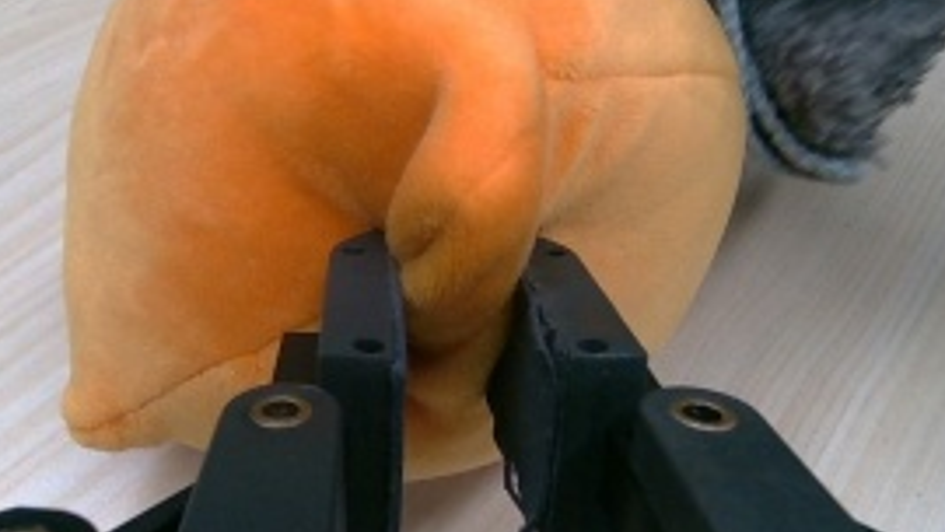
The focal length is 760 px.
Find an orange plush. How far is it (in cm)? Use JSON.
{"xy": [411, 57], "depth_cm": 8.9}
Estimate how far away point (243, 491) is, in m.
0.061
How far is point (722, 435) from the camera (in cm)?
6.8
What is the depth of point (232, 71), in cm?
9.6
